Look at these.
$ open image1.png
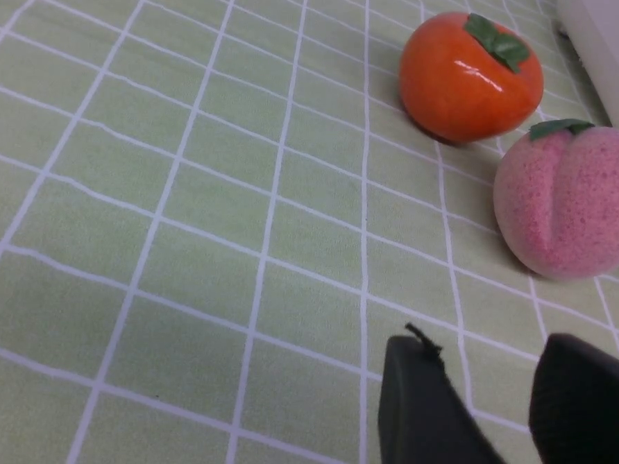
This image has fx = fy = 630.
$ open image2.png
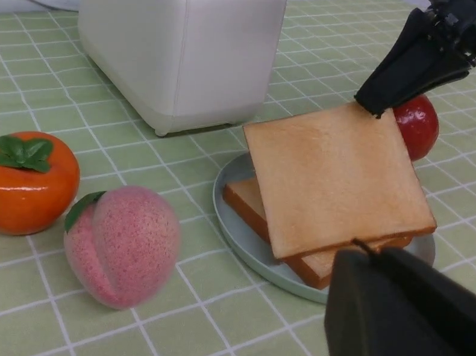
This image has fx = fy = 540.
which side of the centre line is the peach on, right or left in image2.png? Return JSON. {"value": "left"}
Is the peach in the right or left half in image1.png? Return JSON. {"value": "right"}
